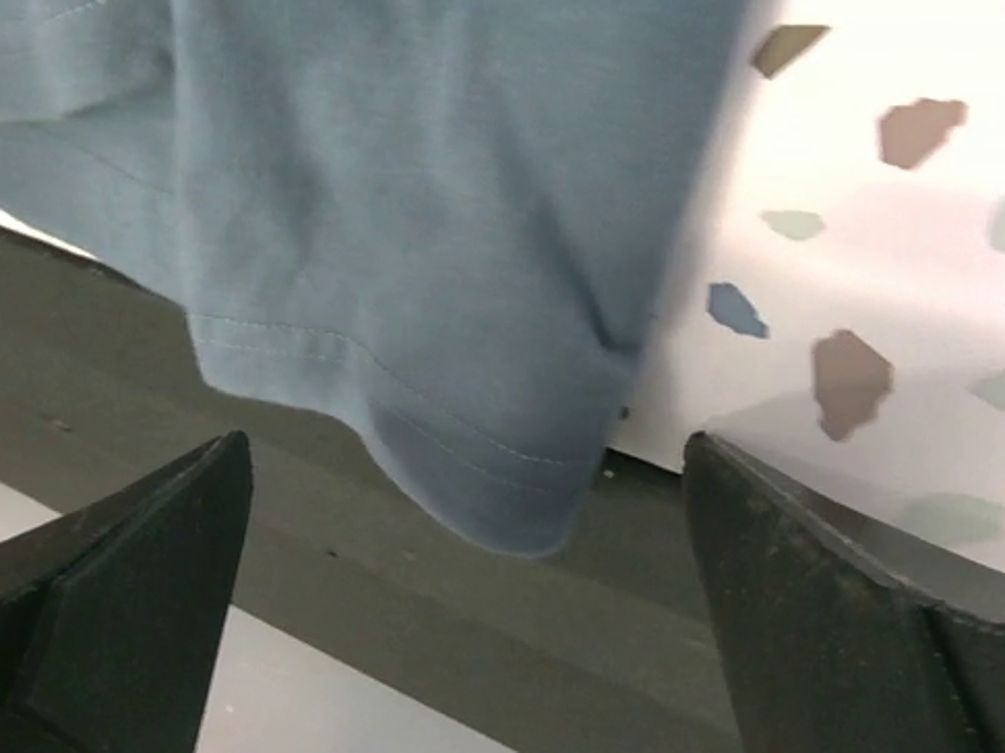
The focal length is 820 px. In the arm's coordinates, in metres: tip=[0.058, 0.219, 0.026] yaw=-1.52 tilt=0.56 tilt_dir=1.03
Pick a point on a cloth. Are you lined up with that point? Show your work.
Cloth: pixel (377, 106)
Spot straight below the gripper: (472, 448)
Gap right in the picture ≈ -0.027 m
Gap up in the picture ≈ 0.056 m
Picture right, in the arm's axes = (cos(yaw), sin(yaw)) = (cos(-1.52), sin(-1.52)) = (0.051, -0.999)
Picture up, in the arm's axes = (-sin(yaw), cos(yaw)) = (0.999, 0.051)
Move = gap right * picture right + gap up * picture up = -0.027 * (0.051, -0.999) + 0.056 * (0.999, 0.051) = (0.055, 0.030) m
Goal = tip + move = (0.058, 0.219) + (0.055, 0.030) = (0.113, 0.249) m
Distance to move = sqrt(0.055^2 + 0.030^2) = 0.063 m
Lined up (within 0.02 m)? 0.063 >= 0.02, so no
